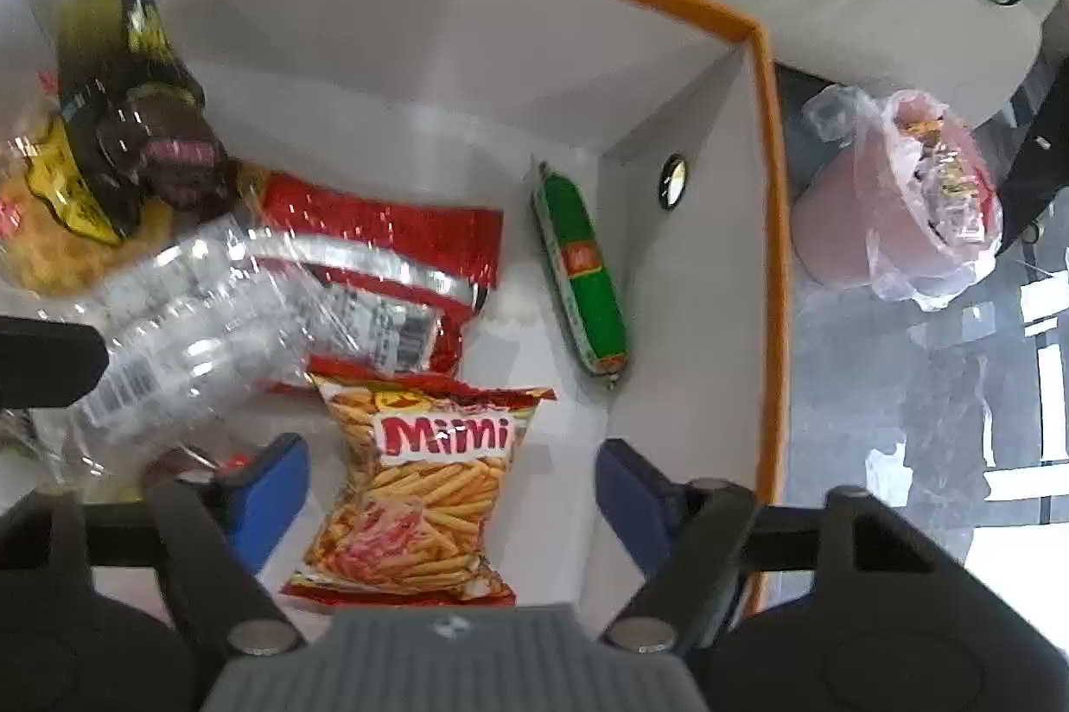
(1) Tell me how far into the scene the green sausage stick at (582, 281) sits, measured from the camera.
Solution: The green sausage stick at (582, 281) sits about 25.0cm away.
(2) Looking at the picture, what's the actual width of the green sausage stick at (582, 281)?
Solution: Best guess: 2.1cm.
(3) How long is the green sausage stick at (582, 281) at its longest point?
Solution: Roughly 8.9cm.
